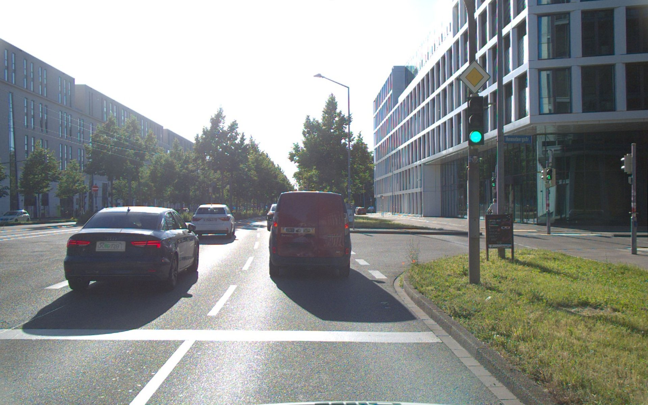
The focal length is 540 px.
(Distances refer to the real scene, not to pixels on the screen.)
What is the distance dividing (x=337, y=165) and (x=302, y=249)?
41971 mm

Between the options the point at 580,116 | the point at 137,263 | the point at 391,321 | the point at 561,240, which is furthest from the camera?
the point at 580,116

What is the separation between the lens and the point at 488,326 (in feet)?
20.7

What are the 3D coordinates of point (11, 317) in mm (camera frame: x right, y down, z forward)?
(-4280, 1522, 7334)

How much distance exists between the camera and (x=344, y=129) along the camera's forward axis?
54.1m

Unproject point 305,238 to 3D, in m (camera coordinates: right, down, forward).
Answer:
(-0.48, 0.75, 10.93)

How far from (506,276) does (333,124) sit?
4505cm

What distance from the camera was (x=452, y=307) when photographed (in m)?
7.32

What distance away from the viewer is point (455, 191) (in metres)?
70.4

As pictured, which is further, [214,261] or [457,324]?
[214,261]

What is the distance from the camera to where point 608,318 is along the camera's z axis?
251 inches

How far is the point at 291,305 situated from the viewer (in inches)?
325

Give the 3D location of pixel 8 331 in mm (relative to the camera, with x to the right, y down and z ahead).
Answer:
(-3895, 1534, 6622)

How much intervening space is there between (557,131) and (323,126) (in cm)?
2332

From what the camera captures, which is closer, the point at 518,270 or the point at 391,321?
the point at 391,321

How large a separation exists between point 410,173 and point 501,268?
2658 inches

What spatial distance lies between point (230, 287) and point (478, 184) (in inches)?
1206

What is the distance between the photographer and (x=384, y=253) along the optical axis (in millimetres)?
17410

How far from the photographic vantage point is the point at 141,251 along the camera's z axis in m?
8.44

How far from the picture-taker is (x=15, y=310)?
25.4 ft

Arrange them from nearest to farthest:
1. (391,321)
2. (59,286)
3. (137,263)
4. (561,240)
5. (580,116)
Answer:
(391,321) < (137,263) < (59,286) < (561,240) < (580,116)

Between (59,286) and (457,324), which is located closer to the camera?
(457,324)

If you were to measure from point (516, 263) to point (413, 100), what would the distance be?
65128 mm
